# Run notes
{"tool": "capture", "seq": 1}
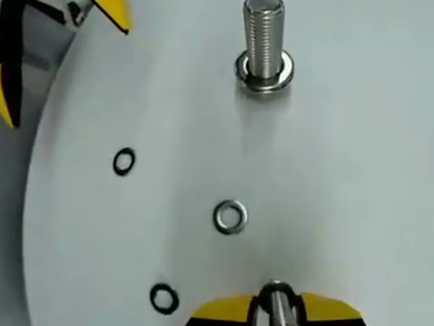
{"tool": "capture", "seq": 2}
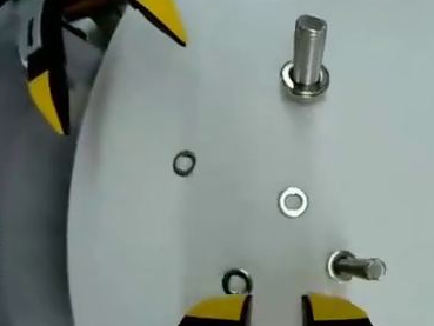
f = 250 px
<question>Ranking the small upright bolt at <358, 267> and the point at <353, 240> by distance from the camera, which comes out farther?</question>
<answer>point at <353, 240></answer>
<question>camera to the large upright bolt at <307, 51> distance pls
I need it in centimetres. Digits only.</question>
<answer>13.4</answer>
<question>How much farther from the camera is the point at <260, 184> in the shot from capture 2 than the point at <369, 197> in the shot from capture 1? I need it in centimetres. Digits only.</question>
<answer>3.9</answer>
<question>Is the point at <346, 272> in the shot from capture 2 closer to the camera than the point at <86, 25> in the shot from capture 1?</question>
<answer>yes</answer>
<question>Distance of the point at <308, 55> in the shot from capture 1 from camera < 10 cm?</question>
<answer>no</answer>
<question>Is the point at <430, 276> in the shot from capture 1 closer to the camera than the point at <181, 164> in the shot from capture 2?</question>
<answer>yes</answer>
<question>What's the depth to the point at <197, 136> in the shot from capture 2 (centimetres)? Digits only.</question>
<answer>18.7</answer>
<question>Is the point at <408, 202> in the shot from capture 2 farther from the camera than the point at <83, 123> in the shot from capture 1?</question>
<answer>no</answer>
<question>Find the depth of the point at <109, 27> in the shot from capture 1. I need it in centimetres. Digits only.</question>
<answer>21.8</answer>
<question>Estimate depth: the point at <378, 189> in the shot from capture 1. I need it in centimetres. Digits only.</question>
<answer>12.2</answer>
